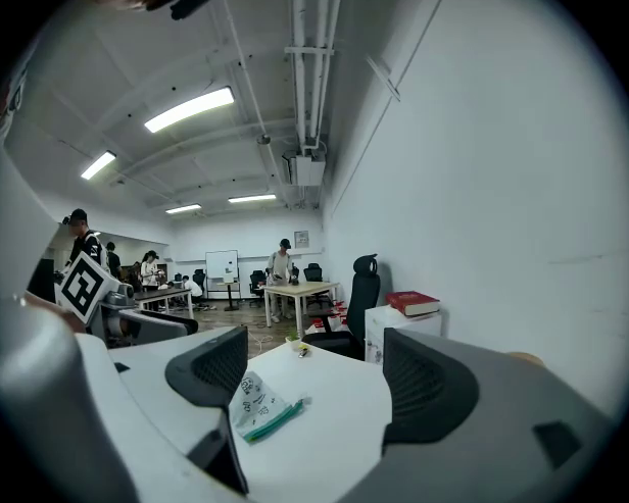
Assess if pixel (203, 166) is at a larger distance from the camera than pixel (175, 299). (Y/N)
N.

How far is pixel (214, 297) from me, looking through this camera, in metres?
4.72

How far is pixel (203, 166) to pixel (175, 299), in metres?
4.38

Give me the range from the camera to pixel (281, 213). I need it in metres.
5.16

is pixel (247, 216) nearer to camera compared to pixel (247, 144)
(Y/N)
N.

From the camera, how far is pixel (226, 241), in metres?
4.92

Distance from pixel (247, 216) to pixel (247, 144), in metres?
2.81

